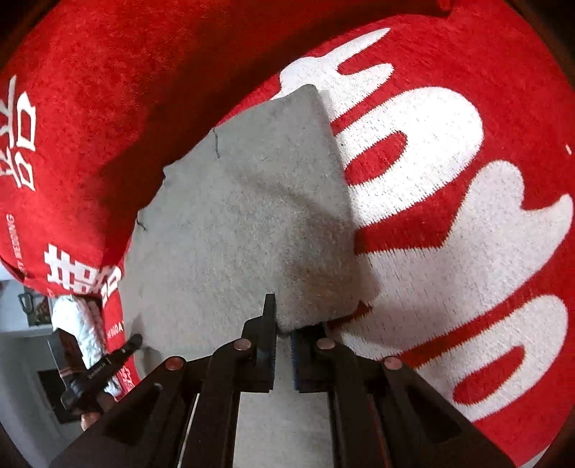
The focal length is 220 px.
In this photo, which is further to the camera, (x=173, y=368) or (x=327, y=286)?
(x=327, y=286)

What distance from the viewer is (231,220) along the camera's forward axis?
174 mm

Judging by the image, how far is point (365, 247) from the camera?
118 mm

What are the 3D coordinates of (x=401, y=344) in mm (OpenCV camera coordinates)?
(65, 54, 99)

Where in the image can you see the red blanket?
(108, 71)

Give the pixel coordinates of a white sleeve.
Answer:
(79,317)

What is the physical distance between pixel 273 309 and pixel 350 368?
0.050 m

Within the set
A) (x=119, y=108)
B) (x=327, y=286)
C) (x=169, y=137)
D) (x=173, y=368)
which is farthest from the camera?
(x=169, y=137)

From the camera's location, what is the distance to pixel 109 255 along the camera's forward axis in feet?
1.416

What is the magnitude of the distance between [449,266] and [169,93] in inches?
9.98

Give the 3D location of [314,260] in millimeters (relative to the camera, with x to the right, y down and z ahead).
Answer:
(18, 8, 123)

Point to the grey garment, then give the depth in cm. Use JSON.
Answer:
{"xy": [252, 215], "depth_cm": 16.1}

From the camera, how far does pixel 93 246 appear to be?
0.359 m

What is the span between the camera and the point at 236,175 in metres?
0.175

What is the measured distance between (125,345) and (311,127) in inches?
14.23

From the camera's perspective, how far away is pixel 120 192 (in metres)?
0.256

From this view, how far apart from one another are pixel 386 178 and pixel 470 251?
0.064 m

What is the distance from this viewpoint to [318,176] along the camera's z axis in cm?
13.2

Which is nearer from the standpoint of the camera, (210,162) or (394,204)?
(394,204)

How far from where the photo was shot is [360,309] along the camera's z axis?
115mm
